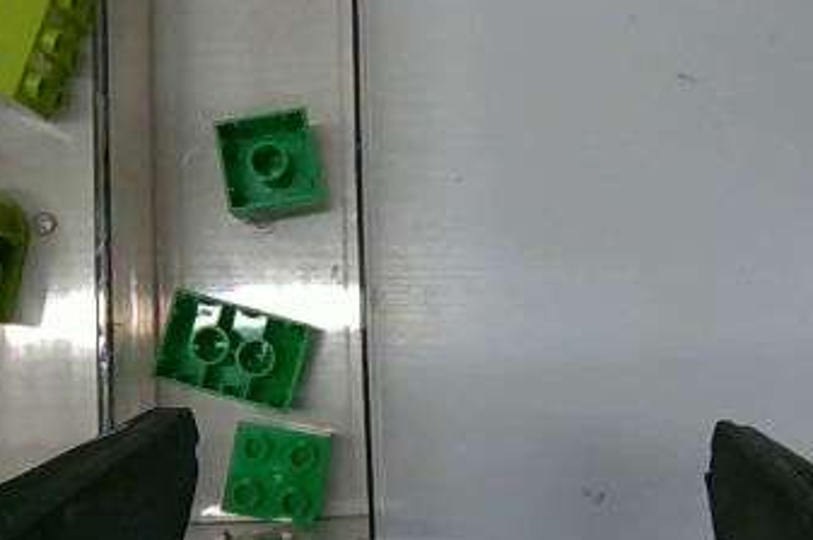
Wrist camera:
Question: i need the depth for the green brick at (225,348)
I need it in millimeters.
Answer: 323mm

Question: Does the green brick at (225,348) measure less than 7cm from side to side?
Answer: yes

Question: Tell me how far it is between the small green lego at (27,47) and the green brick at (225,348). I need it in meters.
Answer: 0.12m

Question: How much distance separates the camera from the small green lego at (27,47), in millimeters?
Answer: 307mm

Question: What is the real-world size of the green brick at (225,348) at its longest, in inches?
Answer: 2in

